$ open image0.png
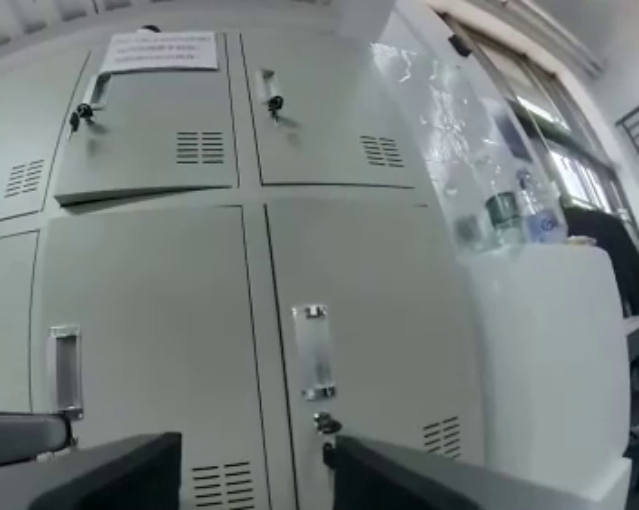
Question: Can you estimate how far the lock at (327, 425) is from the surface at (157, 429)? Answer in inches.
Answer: They're about 7.5 inches apart.

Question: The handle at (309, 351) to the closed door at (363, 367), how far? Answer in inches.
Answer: Approximately 2.8 inches.

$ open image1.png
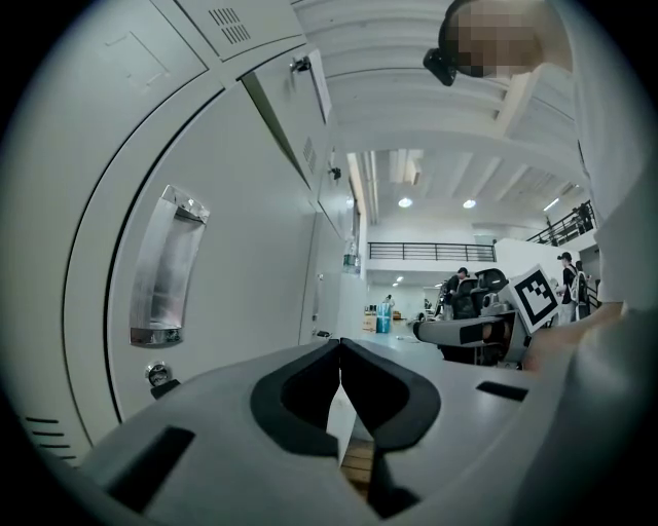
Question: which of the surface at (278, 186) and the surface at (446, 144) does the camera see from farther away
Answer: The surface at (446, 144) is more distant.

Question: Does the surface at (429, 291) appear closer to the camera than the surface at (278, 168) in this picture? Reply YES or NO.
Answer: NO

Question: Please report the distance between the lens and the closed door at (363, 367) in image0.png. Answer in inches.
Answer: I'd estimate 12.6 inches.

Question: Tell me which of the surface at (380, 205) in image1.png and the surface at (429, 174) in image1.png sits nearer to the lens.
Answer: I'd say the surface at (429, 174) in image1.png.

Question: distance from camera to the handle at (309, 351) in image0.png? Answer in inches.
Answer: Maybe 12.1 inches.

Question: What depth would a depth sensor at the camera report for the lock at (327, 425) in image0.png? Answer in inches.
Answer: I'd say 10.7 inches.

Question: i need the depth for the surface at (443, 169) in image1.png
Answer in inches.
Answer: The surface at (443, 169) in image1.png sits about 147.6 inches away.

